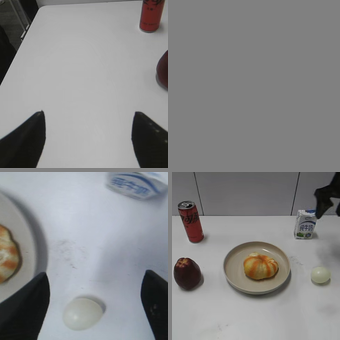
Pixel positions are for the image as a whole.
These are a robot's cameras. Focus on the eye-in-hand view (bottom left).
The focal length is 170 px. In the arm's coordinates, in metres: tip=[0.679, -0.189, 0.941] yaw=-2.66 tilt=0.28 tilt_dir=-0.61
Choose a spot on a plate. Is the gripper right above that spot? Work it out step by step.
Plate: pixel (24, 242)
Spot straight below the gripper: (106, 248)
Error right in the picture ≈ -0.130 m
Error up in the picture ≈ 0.009 m
Picture right, in the arm's axes = (cos(yaw), sin(yaw)) = (cos(-2.66), sin(-2.66)) = (-0.886, -0.463)
Picture up, in the arm's axes = (-sin(yaw), cos(yaw)) = (0.463, -0.886)
Move = error right · picture right + error up · picture up = -0.130 · (-0.886, -0.463) + 0.009 · (0.463, -0.886) = (0.119, 0.052) m
New position = tip + move = (0.679, -0.189) + (0.119, 0.052) = (0.798, -0.137) m
Length of the move = √(0.119² + 0.052²) = 0.130 m
Lined up (within 0.02 m)? 0.130 ≥ 0.02, so no
